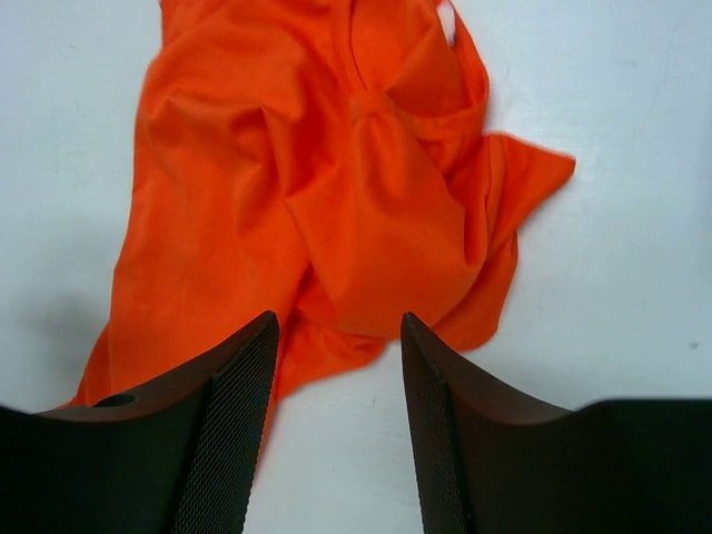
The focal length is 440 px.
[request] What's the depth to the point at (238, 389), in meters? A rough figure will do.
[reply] Depth: 0.10 meters.
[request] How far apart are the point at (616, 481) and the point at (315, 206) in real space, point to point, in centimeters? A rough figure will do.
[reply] Best guess: 25 centimeters.
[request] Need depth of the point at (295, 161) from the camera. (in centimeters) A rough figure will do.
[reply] It's 28 centimeters away.
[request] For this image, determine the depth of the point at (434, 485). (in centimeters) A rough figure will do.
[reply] About 9 centimeters.
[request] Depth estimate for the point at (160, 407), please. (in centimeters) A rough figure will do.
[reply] Approximately 7 centimeters.
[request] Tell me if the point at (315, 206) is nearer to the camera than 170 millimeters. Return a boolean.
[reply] false
